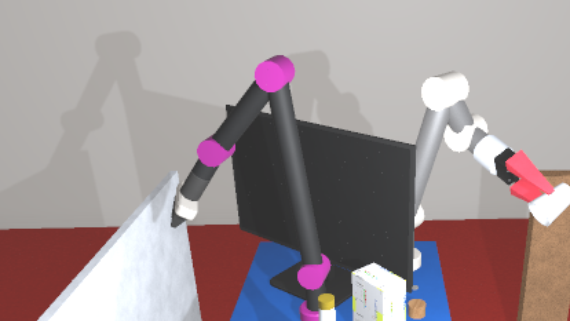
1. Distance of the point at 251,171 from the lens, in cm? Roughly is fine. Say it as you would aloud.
One hundred fifty-eight centimetres.
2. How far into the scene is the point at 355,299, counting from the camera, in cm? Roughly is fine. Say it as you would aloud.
One hundred twenty-seven centimetres.
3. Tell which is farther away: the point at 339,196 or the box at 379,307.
The point at 339,196.
